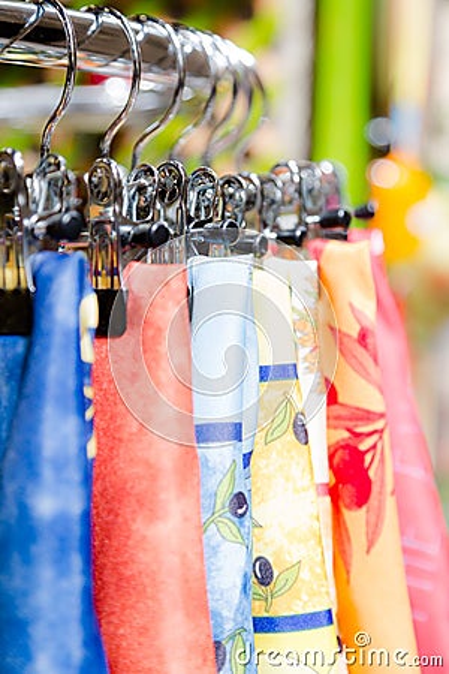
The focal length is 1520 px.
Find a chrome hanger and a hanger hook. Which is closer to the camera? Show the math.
Chrome hanger: pixel (111, 205), depth ≈ 63.3 cm
Hanger hook: pixel (175, 92), depth ≈ 74.0 cm
Compare the depths: 63.3 < 74.0
Closer: chrome hanger
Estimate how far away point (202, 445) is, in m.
0.63
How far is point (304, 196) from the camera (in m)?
0.77
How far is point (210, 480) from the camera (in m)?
0.63
